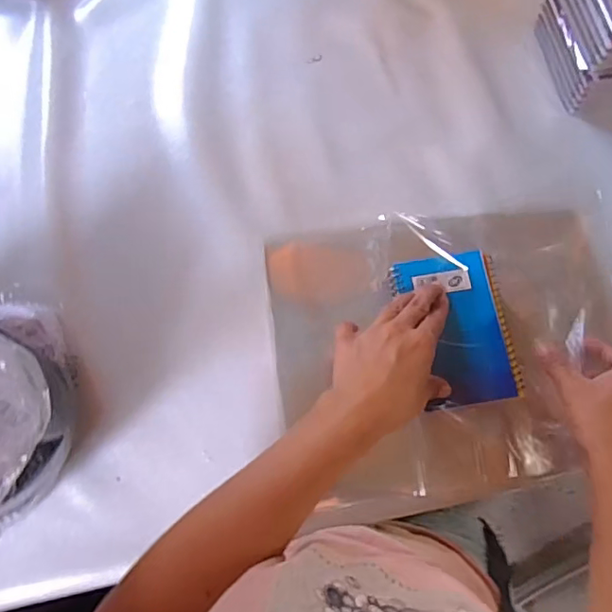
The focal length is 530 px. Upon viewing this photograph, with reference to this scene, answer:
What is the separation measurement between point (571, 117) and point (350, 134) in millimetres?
242

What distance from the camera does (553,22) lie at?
55.2cm

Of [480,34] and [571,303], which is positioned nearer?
[571,303]

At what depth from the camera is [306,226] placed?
0.535 m

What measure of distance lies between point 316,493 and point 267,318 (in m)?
0.208

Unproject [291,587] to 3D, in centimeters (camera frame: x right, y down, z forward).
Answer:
(-0.7, 13.3, 26.8)

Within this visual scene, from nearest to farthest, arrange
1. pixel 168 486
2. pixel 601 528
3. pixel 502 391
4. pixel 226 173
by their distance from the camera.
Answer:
pixel 601 528 → pixel 502 391 → pixel 168 486 → pixel 226 173

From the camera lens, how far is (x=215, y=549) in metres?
0.317

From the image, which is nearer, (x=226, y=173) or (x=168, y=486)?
(x=168, y=486)

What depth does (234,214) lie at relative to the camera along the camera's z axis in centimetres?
53.6

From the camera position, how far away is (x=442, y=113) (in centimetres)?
57.2

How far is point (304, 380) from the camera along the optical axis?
1.668 feet

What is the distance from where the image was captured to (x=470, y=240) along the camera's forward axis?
1.760 feet

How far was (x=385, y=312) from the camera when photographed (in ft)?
1.427

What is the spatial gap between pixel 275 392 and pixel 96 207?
26.2cm

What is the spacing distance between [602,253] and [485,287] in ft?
0.504

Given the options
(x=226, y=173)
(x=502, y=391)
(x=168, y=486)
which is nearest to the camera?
(x=502, y=391)

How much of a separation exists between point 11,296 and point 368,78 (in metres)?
0.442

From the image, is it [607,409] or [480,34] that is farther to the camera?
[480,34]

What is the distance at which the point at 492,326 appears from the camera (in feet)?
1.512

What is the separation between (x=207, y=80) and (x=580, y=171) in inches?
16.28

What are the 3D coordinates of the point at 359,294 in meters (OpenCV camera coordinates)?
(0.053, -0.014, 0.527)

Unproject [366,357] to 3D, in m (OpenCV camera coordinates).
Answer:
(0.044, 0.035, 0.392)
